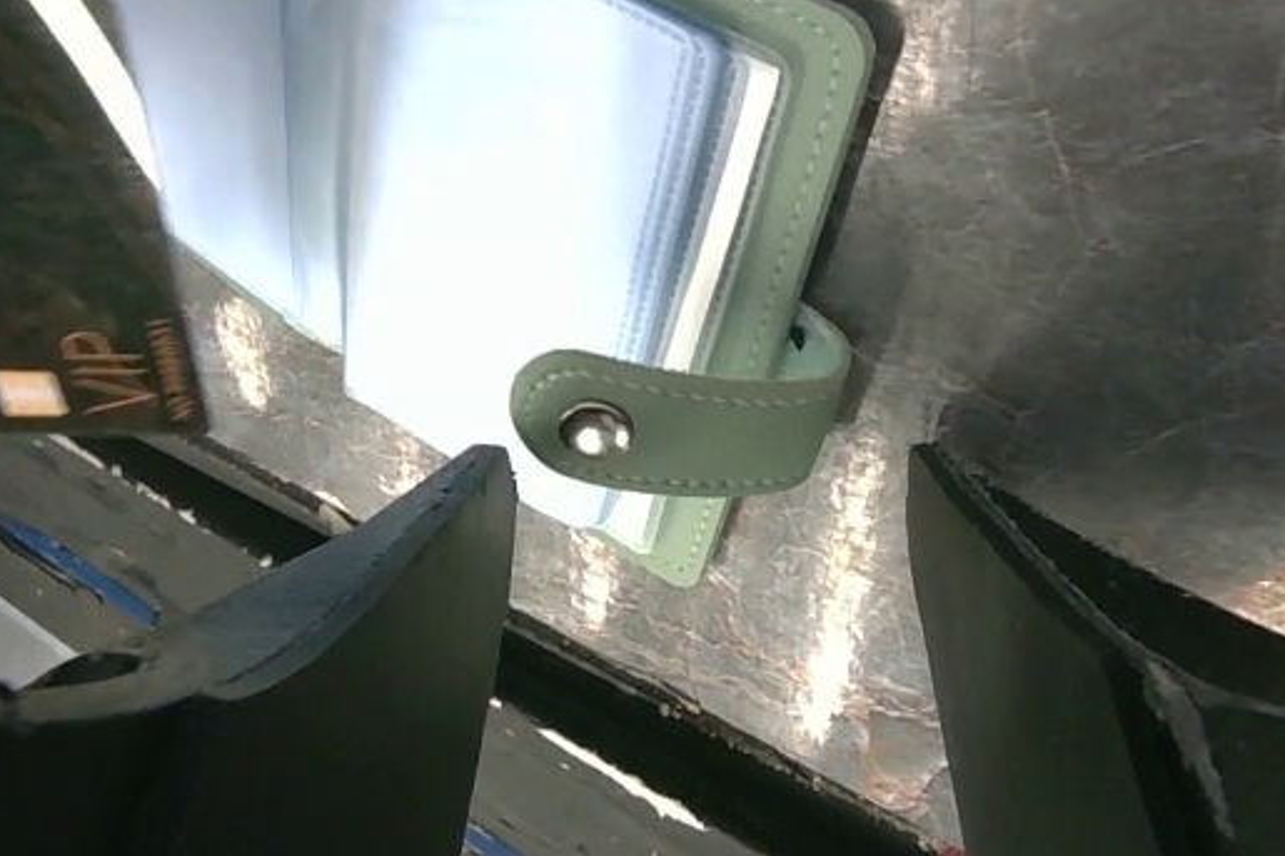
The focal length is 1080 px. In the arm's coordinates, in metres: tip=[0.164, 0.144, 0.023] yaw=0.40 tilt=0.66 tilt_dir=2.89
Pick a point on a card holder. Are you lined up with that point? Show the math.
Card holder: pixel (774, 106)
Spot straight below the gripper: (712, 464)
Offset right in the picture ≈ 0.002 m
Offset up in the picture ≈ 0.048 m
Picture right, in the arm's axes = (cos(yaw), sin(yaw)) = (cos(0.40), sin(0.40)) = (0.921, 0.389)
Picture up, in the arm's axes = (-sin(yaw), cos(yaw)) = (-0.389, 0.921)
Move = offset right × picture right + offset up × picture up = 0.002 × (0.921, 0.389) + 0.048 × (-0.389, 0.921) = (-0.017, 0.045) m
New position = tip + move = (0.164, 0.144) + (-0.017, 0.045) = (0.147, 0.189) m
Distance to move = √((-0.017)² + 0.045²) = 0.048 m
Lined up (within 0.02 m)? 0.048 ≥ 0.02, so no
